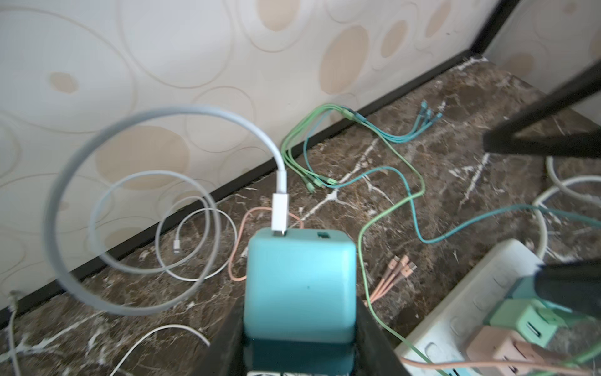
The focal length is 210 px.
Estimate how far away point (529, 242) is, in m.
0.305
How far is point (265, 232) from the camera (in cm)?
8.3
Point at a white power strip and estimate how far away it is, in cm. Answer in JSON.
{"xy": [439, 337], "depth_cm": 23.9}
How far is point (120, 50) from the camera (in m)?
0.192
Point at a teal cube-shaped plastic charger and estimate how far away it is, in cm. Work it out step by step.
Position in the image: (301, 272)
Edges: (246, 281), (355, 288)
Span in the image = sqrt((355 - 246)^2 + (288 - 281)^2) = 109 px
Real span ≈ 3.9 cm
Distance = focal length * real span / span in the image = 210 * 3.9 / 109 = 7.5 cm
